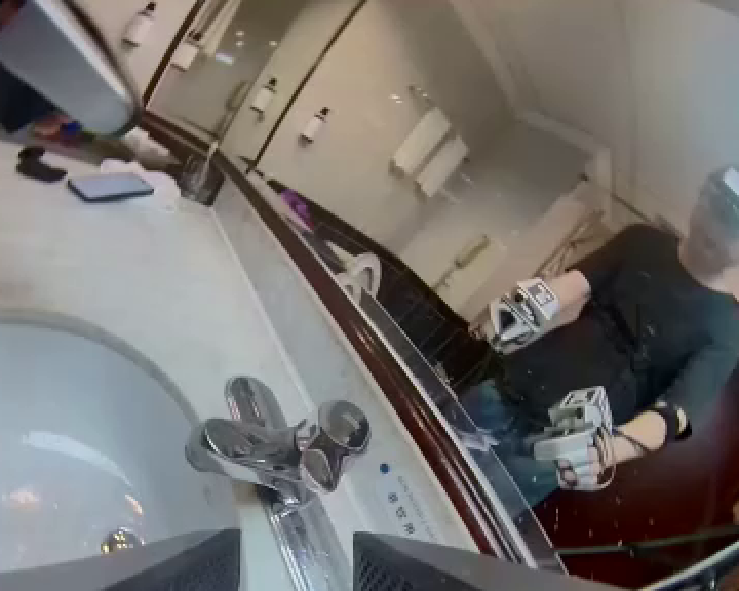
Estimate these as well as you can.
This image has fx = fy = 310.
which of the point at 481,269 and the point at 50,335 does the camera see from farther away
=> The point at 481,269.
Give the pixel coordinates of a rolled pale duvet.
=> Rolled pale duvet not found.
